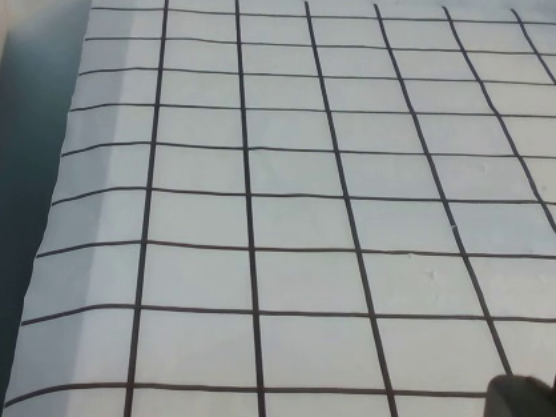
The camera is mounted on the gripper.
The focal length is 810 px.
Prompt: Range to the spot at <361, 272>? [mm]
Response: 418 mm

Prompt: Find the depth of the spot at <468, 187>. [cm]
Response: 48.3 cm

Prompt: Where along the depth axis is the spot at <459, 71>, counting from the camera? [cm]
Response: 58.6 cm

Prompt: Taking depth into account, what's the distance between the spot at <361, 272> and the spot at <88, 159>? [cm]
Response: 16.7 cm

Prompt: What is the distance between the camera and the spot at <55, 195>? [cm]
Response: 43.8 cm

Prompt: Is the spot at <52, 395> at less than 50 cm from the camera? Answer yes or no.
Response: yes

